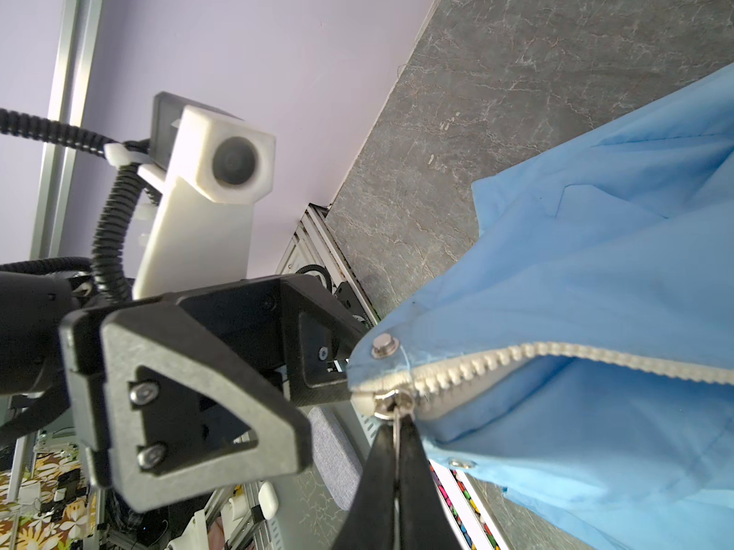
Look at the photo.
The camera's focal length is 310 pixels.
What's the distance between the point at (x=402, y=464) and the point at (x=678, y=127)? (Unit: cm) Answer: 31.6 centimeters
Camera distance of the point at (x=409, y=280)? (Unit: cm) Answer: 46.3 centimeters
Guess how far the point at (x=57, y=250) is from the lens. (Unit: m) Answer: 0.518 meters
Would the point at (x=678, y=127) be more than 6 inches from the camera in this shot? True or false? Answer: true
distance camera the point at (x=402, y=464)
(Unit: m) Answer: 0.074 meters
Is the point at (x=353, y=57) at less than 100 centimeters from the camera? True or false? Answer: true
